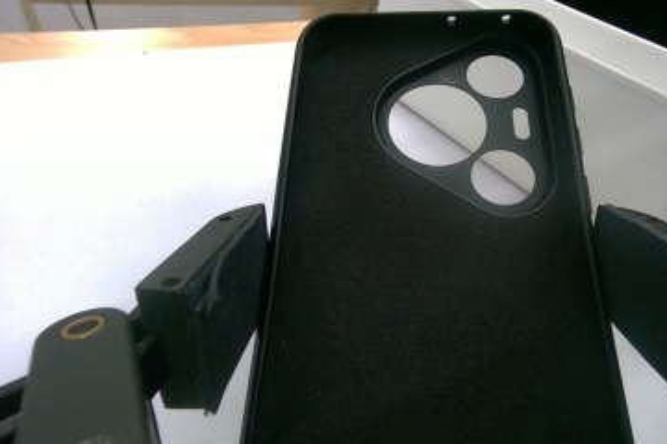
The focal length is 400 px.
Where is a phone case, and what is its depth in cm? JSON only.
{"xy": [438, 343], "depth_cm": 8.3}
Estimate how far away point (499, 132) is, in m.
0.106
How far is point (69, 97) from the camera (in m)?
0.254
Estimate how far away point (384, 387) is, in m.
0.079
